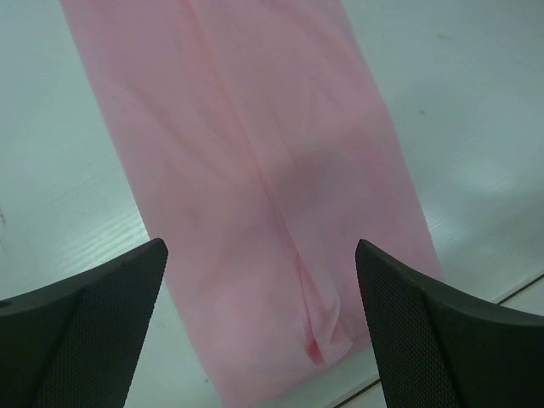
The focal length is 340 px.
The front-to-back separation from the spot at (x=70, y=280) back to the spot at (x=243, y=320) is 19.5 cm.
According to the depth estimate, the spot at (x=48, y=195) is 27.5 cm from the camera.
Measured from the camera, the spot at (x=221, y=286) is 28.8 cm away.
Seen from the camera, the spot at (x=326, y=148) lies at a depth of 29.1 cm.
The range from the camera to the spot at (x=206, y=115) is 28.2 cm.
